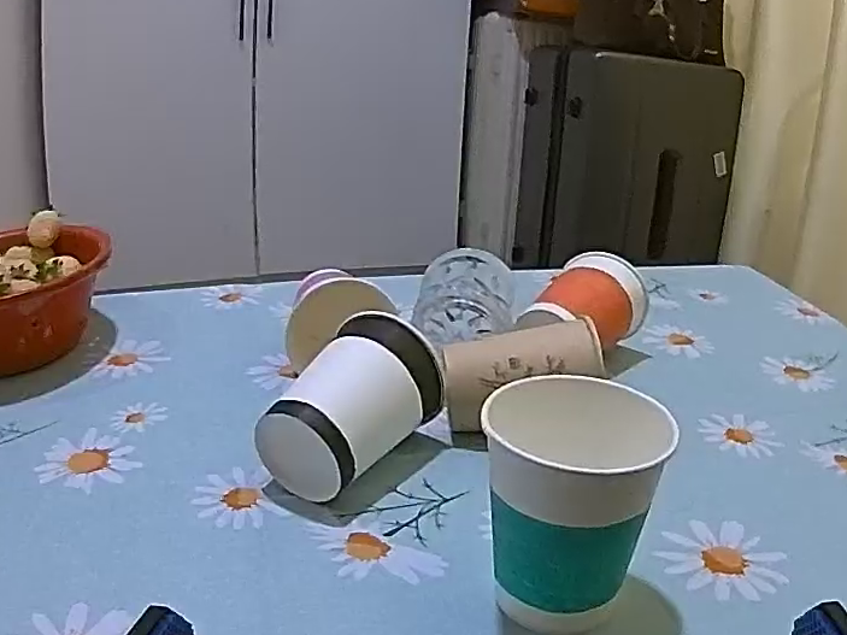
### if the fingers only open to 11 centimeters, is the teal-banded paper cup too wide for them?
No

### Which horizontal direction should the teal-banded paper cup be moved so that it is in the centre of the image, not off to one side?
Left

